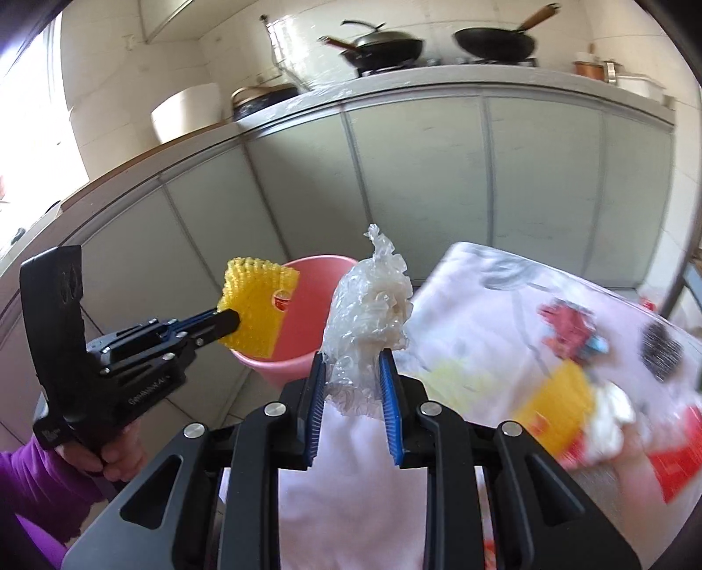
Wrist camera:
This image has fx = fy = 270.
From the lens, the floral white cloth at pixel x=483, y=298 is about 12.0 in away.
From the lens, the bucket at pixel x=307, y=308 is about 19.4 in away.
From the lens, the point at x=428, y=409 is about 2.9 in away.
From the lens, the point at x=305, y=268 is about 18.1 in away.
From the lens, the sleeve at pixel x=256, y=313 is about 8.0 in away.
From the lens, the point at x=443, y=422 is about 2.6 in away.
